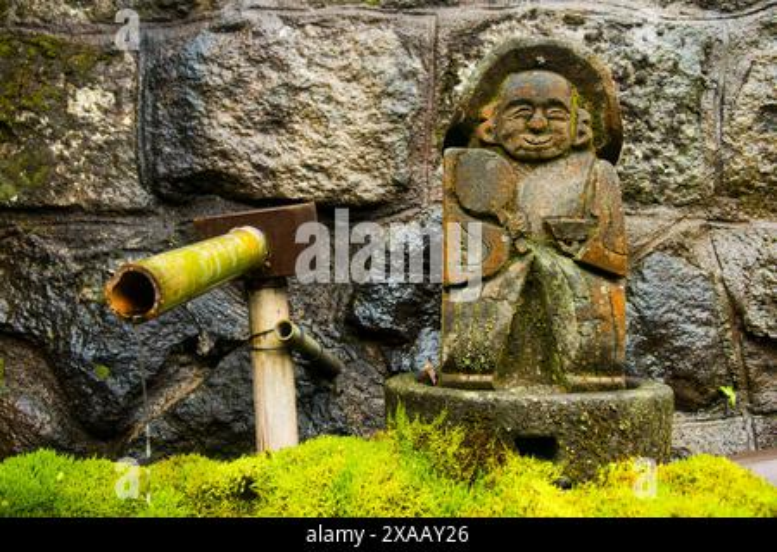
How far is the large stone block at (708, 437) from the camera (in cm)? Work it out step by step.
Endpoints: (672, 435), (753, 435)
Physical size ≈ 16.2 cm
Size in the image = 753 − 672 = 81 px
Focal length ≈ 930 px
Distance = focal length × physical size ÷ size in the image = 930 × 16.2 ÷ 81 = 186.0 cm
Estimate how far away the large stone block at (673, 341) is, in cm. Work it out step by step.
Endpoints: (664, 251), (684, 411)
Physical size ≈ 32.5 cm
Size in the image = √((684 − 664)² + (411 − 251)²) = 161 px
Distance = focal length × physical size ÷ size in the image = 930 × 32.5 ÷ 161 = 187.7 cm
